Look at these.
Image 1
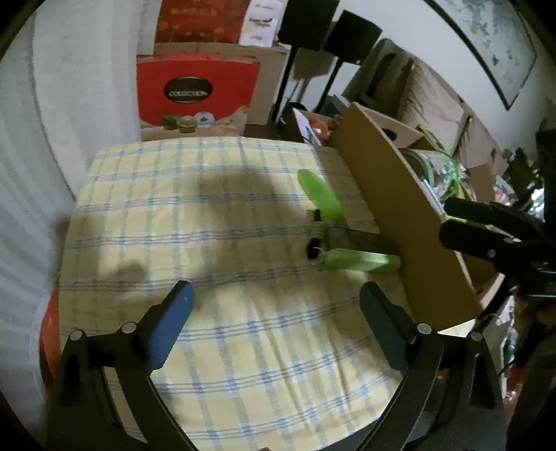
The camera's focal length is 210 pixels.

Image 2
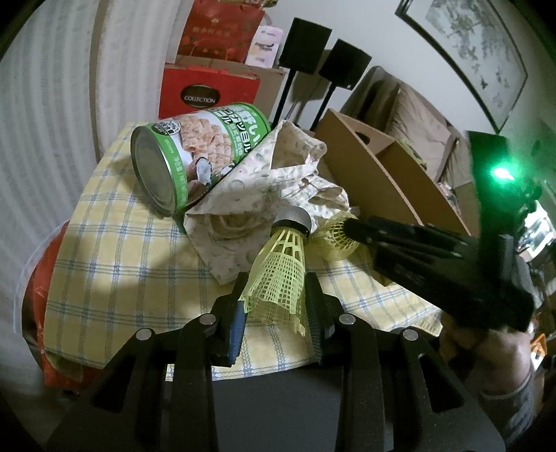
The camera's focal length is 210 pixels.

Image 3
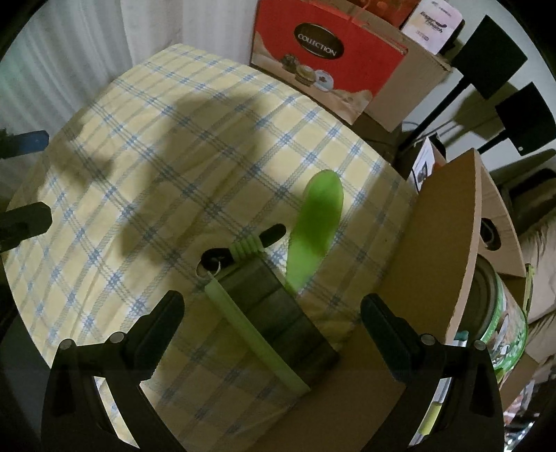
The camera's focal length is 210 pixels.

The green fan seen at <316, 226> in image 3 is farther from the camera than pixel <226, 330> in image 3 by 2.9 cm.
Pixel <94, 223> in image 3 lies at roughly 13.2 cm from the camera.
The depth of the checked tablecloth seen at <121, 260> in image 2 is 16.4 cm.
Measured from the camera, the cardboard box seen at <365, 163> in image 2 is 30.1 cm away.
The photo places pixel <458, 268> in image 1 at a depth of 15.9 cm.
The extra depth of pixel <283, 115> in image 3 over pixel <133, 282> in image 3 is 6.1 cm.
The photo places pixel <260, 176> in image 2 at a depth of 21.2 cm.
